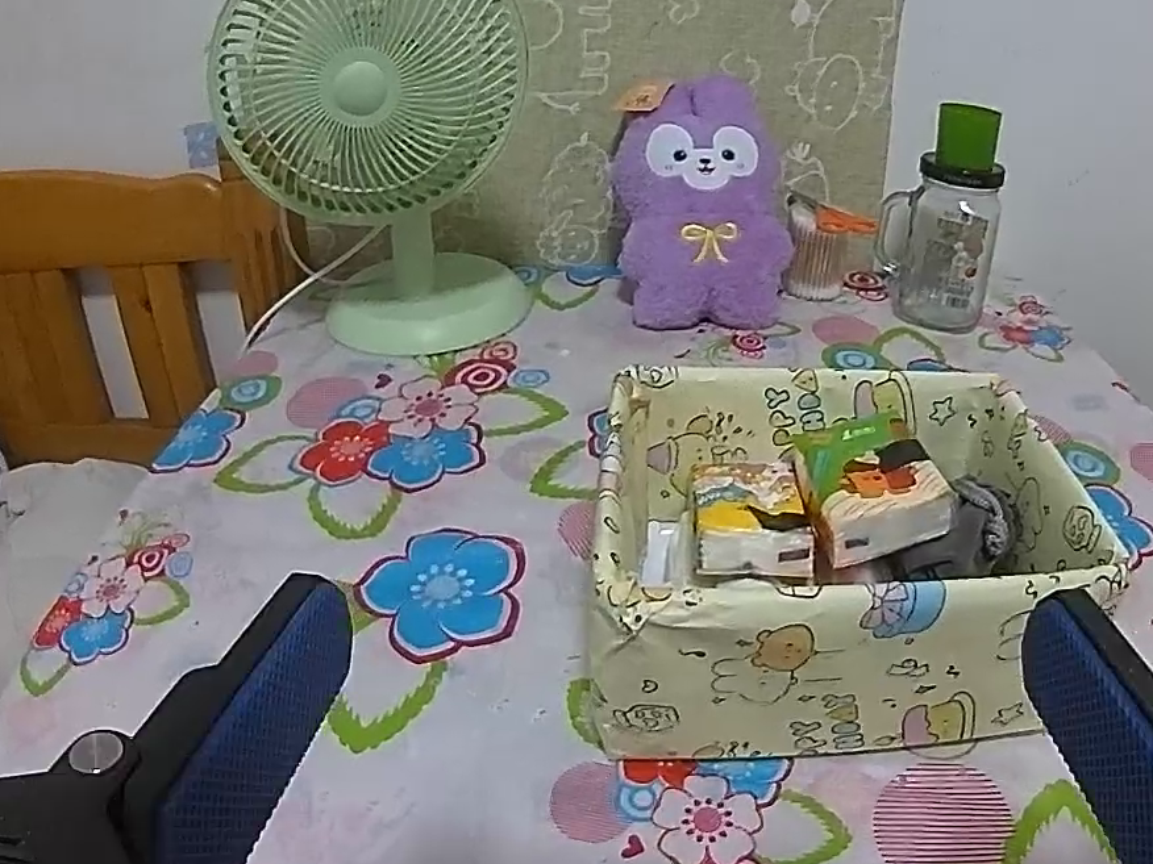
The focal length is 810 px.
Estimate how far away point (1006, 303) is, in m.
0.718
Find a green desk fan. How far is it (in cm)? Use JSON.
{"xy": [379, 130], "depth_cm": 47.3}
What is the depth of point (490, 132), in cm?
51.7
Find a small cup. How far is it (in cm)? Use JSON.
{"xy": [820, 255], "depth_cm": 69.0}
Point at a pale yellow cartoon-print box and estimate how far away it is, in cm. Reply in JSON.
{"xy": [781, 683], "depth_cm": 26.2}
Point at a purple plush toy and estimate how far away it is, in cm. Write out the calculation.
Pixel: (704, 209)
Opposite edges: (620, 211), (786, 197)
Apparent span = sqrt((786 - 620)^2 + (211 - 197)^2) = 167 px
Actual span ≈ 13.5 cm
Distance = focal length * actual span / apparent span = 810 * 13.5 / 167 = 65.5 cm
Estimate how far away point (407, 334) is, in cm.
59.1
